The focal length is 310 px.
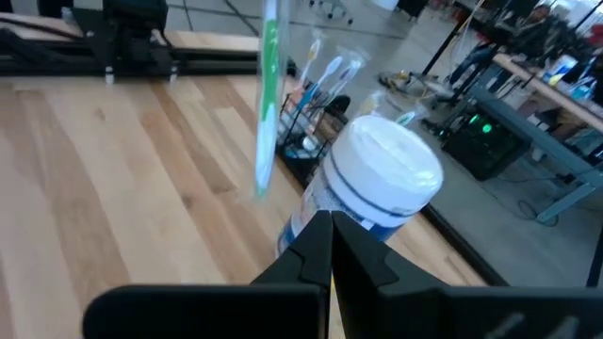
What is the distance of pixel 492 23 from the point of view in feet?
9.706

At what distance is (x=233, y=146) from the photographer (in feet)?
1.708

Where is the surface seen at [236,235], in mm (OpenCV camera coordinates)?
(-86, 87, 405)

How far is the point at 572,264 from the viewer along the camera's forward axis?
96.37 inches

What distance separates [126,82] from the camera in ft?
1.719

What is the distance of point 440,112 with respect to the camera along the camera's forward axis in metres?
3.533

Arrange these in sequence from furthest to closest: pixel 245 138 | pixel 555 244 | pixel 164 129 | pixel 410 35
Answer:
pixel 410 35 > pixel 555 244 > pixel 245 138 > pixel 164 129

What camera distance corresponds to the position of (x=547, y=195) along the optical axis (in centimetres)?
320.2

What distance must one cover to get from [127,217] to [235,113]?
0.945 ft

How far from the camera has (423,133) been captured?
3.095 metres

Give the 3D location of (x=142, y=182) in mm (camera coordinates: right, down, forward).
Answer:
(-211, 15, 404)

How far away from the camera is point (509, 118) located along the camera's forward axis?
2610 millimetres

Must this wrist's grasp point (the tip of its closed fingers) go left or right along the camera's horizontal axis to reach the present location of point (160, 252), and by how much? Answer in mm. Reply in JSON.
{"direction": "left", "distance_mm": 173}

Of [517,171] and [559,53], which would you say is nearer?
[559,53]

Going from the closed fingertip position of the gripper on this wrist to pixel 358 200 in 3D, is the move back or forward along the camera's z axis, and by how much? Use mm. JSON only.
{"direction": "forward", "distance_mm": 165}

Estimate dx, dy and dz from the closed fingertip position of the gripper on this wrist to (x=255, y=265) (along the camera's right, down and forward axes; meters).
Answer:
(-0.069, 0.101, 0.278)

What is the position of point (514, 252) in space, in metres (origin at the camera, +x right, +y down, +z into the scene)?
(1.575, 0.608, 2.240)

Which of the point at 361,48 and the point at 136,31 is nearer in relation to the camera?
the point at 136,31

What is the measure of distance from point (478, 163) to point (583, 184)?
0.806 meters

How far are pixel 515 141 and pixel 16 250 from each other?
10.336 feet

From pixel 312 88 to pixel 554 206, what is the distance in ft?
10.540

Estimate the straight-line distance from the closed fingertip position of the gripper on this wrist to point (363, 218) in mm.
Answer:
182

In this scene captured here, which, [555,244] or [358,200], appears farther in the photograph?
[555,244]

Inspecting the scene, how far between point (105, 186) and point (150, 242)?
0.097 m

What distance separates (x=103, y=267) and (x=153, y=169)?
151mm

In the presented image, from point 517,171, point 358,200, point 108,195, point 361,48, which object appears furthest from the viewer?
point 361,48

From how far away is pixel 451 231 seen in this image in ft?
1.884
